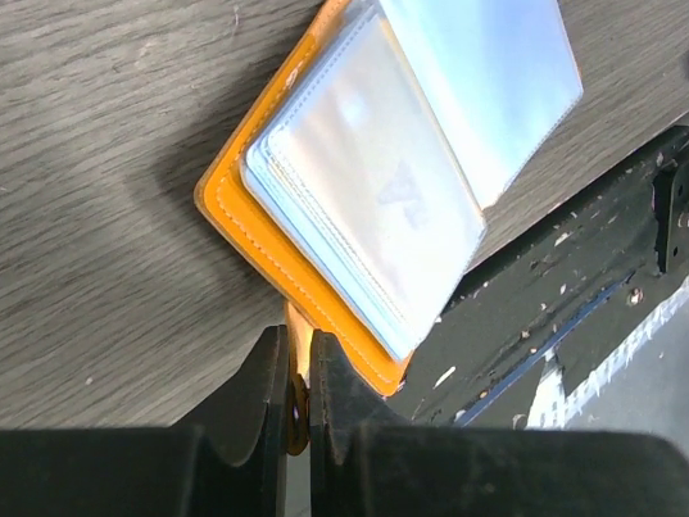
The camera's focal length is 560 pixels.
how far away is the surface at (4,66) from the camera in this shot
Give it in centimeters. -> 11.1 cm
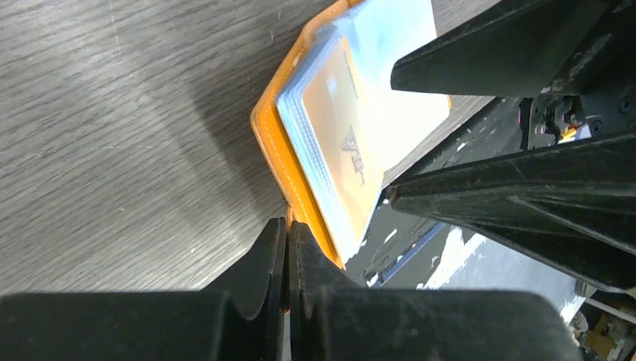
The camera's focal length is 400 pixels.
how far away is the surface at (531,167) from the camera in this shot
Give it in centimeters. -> 11.1 cm
